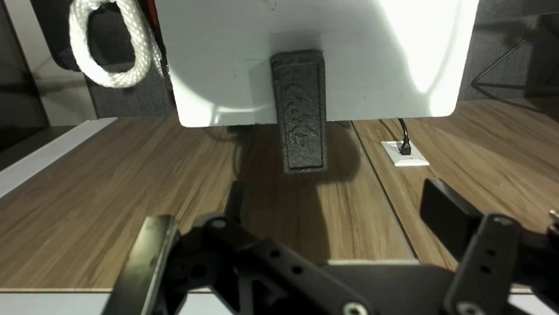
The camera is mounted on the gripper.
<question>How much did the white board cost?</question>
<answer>I can't tell from the photo.</answer>
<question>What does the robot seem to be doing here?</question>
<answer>It seems to be reaching toward a dark rectangular block at the edge of a white board.</answer>
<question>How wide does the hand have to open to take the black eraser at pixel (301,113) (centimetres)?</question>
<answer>Maybe 4.7 cm.</answer>
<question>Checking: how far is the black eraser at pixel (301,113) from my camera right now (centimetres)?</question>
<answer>30.7 cm, roughly.</answer>
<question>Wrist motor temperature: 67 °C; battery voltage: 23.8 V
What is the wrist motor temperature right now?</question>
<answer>67 °C</answer>
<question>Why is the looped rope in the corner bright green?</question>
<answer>It isn't green; the rope is white.</answer>
